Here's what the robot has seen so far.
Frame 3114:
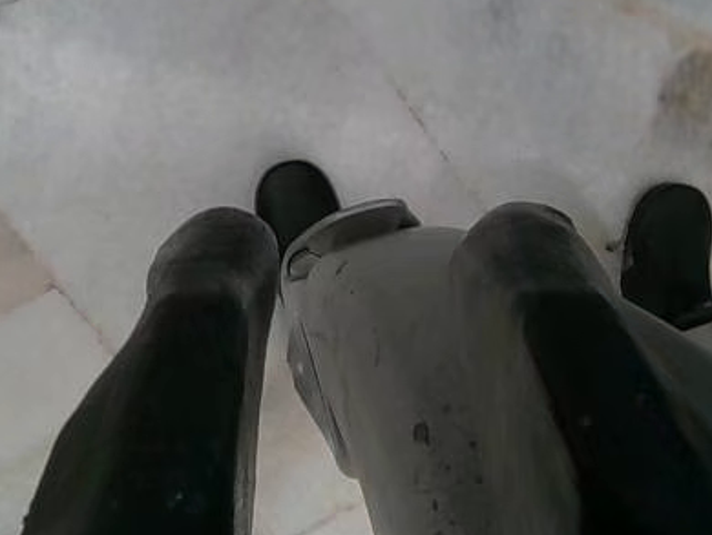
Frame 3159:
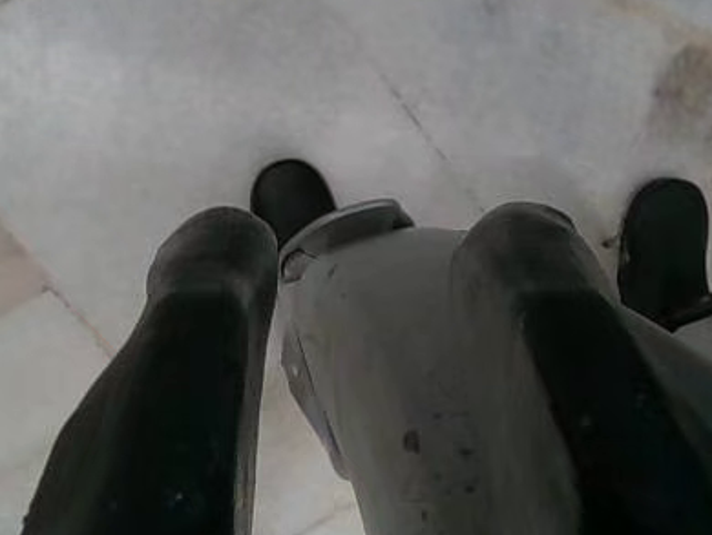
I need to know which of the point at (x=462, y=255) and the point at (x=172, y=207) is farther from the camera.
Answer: The point at (x=172, y=207)
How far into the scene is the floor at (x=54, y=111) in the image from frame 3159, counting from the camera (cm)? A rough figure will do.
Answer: About 55 cm
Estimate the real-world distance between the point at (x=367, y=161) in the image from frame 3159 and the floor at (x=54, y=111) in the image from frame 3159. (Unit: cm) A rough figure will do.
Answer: About 25 cm
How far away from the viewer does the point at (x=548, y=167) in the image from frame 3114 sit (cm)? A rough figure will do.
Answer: About 62 cm
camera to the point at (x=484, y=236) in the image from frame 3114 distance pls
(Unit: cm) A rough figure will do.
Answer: About 10 cm
